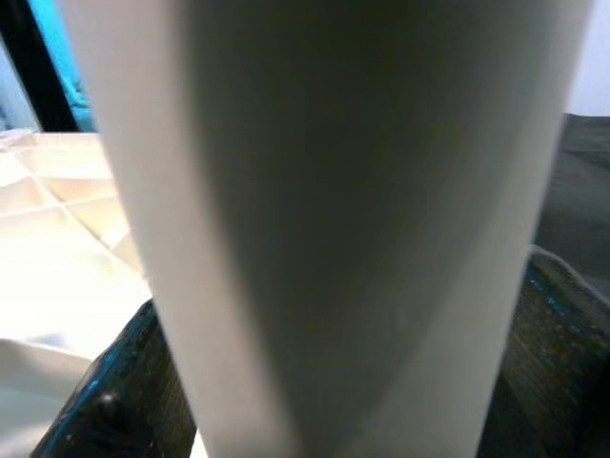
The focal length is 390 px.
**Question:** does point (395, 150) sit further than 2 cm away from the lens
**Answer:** Yes.

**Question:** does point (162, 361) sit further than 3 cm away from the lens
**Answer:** Yes.

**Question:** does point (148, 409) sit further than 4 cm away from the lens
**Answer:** Yes.

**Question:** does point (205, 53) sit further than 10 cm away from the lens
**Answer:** No.

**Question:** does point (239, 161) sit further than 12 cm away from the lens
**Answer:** No.

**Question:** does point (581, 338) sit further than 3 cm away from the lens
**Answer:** Yes.

